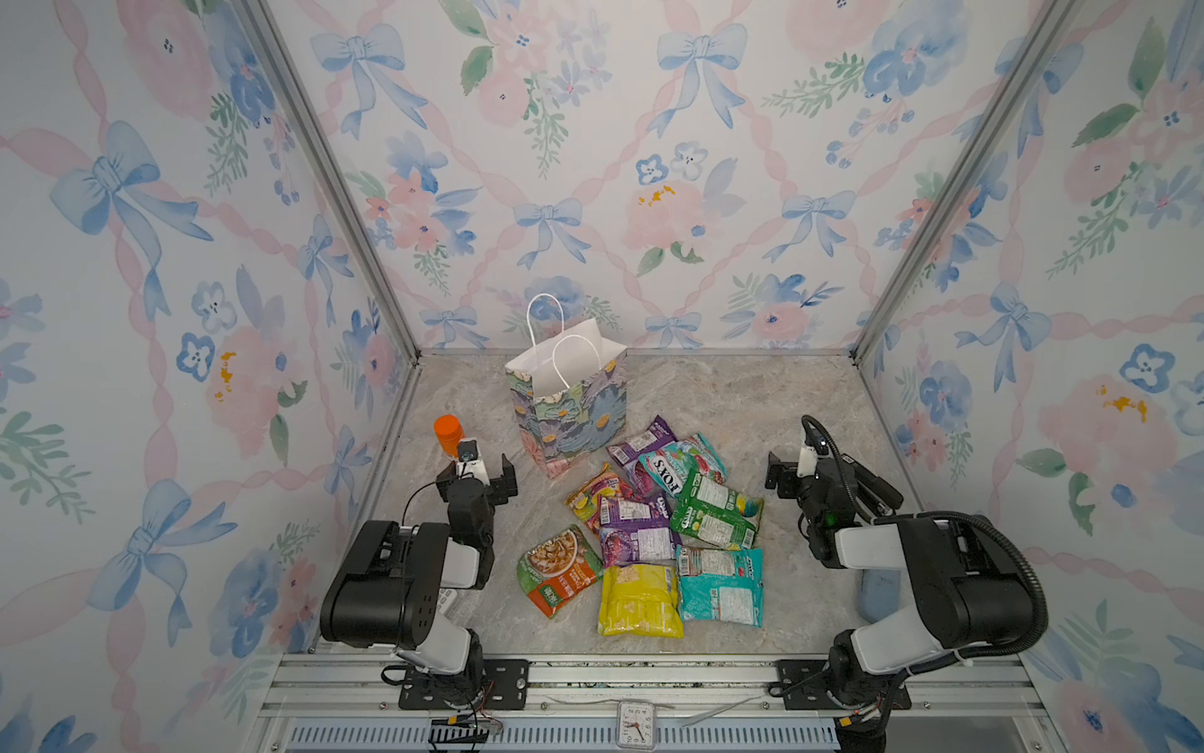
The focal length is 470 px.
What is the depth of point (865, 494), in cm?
95.3
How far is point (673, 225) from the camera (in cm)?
100.4
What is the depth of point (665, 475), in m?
0.961
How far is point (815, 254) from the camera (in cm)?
105.2
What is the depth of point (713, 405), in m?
1.125
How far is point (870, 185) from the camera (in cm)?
93.1
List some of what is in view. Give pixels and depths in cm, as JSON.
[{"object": "orange Fox's lemon candy packet", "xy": [585, 501], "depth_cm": 92.9}, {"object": "purple candy packet", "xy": [659, 435], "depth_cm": 103.1}]
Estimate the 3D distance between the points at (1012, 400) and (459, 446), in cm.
94.0
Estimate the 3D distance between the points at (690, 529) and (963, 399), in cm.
58.7
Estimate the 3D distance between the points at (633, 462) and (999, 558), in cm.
61.6
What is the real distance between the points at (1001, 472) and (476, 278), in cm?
112.0
